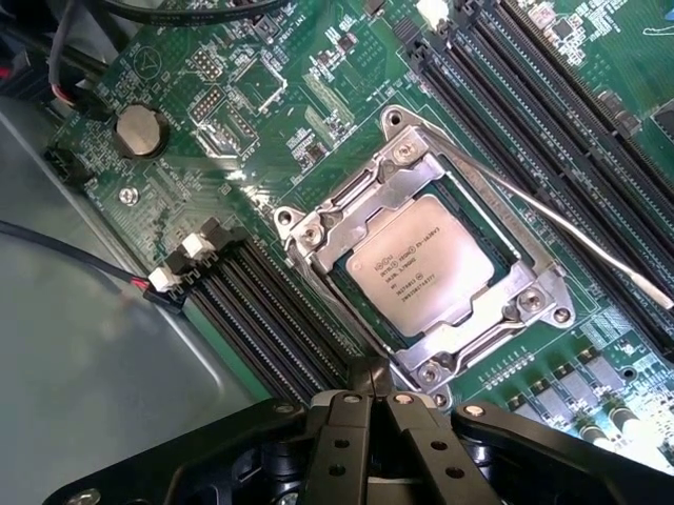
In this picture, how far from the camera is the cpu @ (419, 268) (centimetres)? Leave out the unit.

15.0

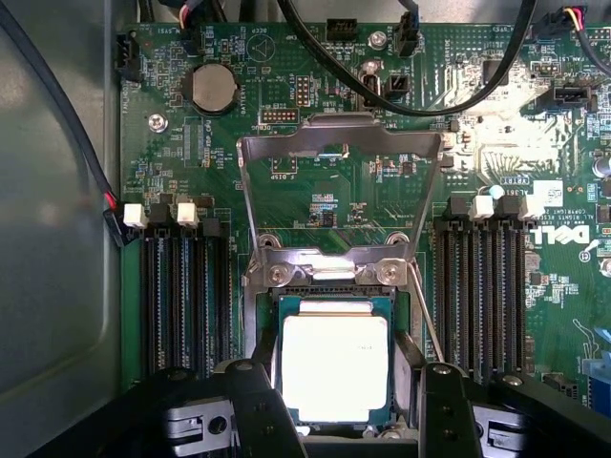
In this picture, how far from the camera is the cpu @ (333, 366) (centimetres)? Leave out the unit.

14.2

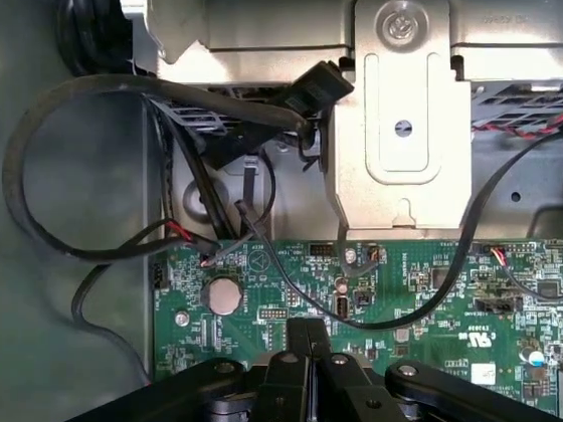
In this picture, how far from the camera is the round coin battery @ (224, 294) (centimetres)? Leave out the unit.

21.7

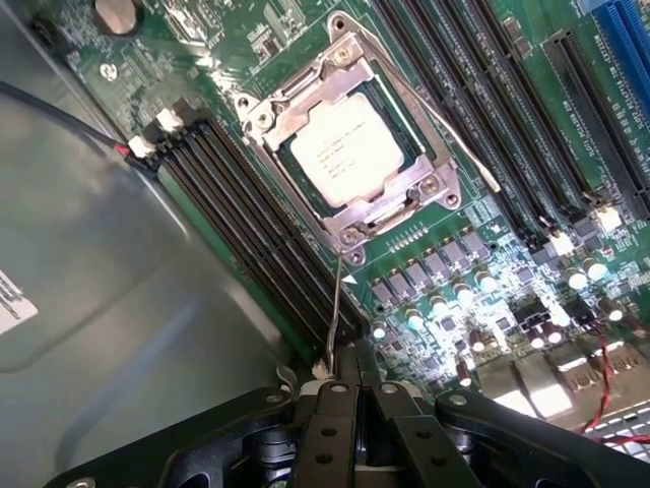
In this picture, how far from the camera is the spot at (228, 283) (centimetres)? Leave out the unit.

22.0

